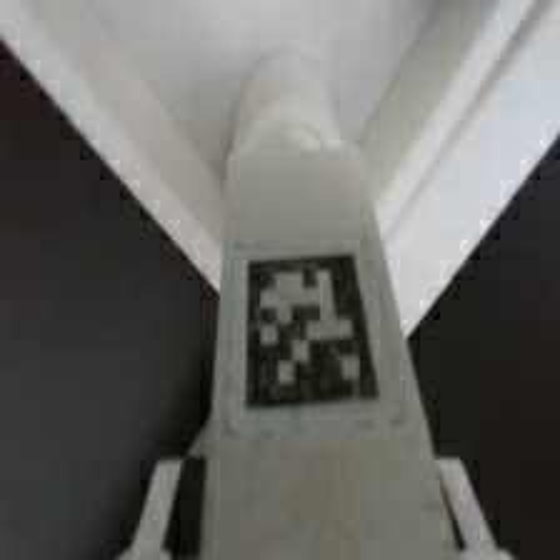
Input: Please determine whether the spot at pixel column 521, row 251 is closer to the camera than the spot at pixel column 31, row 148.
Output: No.
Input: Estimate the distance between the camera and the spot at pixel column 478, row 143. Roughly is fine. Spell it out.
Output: One hundred seven millimetres.
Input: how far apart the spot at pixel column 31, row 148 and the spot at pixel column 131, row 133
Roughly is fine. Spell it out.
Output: Forty-one millimetres.
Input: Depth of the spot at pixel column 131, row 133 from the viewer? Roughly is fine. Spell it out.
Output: One hundred eleven millimetres.
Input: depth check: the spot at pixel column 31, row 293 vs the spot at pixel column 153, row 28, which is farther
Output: The spot at pixel column 31, row 293.
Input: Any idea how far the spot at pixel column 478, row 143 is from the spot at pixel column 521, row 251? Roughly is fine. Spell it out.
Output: Sixty-two millimetres.
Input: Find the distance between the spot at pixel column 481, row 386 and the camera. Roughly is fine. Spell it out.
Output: One hundred seventy-two millimetres.
